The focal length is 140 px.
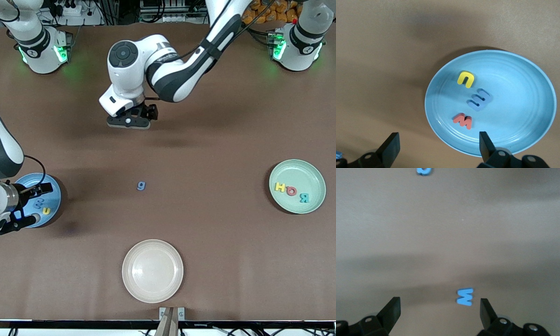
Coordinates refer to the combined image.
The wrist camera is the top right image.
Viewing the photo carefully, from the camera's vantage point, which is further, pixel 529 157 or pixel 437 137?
pixel 437 137

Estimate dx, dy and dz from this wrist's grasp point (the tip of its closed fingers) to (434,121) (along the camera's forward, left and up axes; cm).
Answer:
(8.1, 1.4, -0.7)

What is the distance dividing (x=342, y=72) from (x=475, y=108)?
267mm

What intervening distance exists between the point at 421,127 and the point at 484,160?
180 mm

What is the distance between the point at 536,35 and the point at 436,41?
0.456ft

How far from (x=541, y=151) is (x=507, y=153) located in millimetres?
208

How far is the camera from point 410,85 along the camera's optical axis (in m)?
0.25

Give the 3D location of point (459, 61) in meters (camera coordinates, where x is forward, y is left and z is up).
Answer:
(0.193, -0.015, 0.033)

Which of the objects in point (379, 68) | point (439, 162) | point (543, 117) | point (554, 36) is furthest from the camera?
point (439, 162)

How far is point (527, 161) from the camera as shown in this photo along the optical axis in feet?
0.31

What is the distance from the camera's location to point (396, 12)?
0.20 metres

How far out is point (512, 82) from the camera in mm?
207

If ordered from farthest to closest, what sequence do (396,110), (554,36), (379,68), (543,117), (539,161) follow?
(396,110)
(379,68)
(543,117)
(554,36)
(539,161)

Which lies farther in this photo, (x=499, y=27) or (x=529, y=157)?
(x=499, y=27)

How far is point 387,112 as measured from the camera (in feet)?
0.93

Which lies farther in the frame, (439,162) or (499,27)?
(439,162)

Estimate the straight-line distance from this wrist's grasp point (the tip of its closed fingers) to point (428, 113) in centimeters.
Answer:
7.6

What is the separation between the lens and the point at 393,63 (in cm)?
23.6

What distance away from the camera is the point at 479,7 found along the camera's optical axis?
7.07 inches

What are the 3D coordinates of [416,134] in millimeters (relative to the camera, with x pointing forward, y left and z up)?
(294, 70, -110)

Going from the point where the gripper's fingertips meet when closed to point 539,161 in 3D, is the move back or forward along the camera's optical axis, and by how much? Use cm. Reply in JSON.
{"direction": "back", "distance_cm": 7.1}

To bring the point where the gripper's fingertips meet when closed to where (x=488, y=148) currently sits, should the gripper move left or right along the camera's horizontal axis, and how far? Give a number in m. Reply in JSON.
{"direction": "right", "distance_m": 0.045}

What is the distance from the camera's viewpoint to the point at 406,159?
333 mm

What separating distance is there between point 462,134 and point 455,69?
131 millimetres

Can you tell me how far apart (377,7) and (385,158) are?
0.21m

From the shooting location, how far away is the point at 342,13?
217mm

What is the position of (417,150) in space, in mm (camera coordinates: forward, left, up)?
(313, 73, -153)
